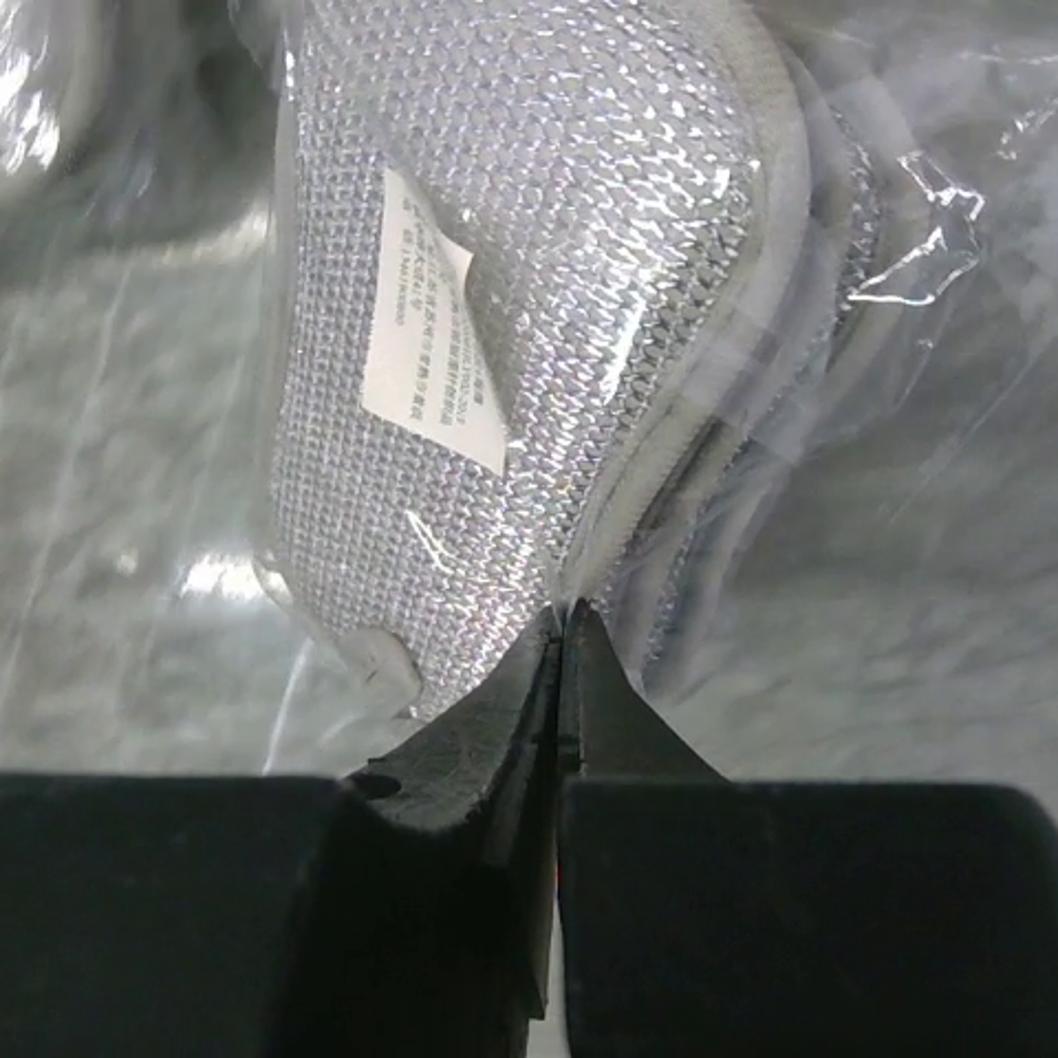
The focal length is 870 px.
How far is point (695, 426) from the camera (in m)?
0.150
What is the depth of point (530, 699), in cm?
10.1
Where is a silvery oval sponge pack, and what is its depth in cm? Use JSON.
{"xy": [583, 230], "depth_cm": 14.4}
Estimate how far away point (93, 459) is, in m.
0.229
